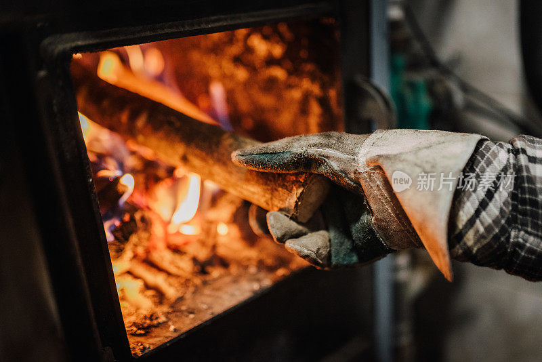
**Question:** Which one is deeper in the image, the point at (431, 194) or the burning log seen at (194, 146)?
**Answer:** the burning log seen at (194, 146)

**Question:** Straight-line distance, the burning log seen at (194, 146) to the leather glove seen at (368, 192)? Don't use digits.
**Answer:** two hundred seventy-one millimetres

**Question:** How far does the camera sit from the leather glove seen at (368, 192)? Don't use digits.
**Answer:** five hundred seventy-nine millimetres

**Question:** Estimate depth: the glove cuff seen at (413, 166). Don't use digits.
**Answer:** five hundred thirty-five millimetres

